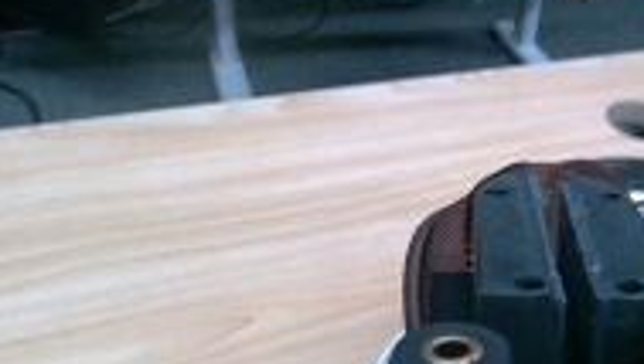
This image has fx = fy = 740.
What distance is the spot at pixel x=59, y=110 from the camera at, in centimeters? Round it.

170 centimeters.

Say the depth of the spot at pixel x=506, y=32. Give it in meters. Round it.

1.99 meters.

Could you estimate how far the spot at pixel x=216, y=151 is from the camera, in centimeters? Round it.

43 centimeters.

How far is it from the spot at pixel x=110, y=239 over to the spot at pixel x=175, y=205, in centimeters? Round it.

4 centimeters.

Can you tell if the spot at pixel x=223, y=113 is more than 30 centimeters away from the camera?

Yes.

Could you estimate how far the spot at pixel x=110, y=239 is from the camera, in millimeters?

370 millimeters.

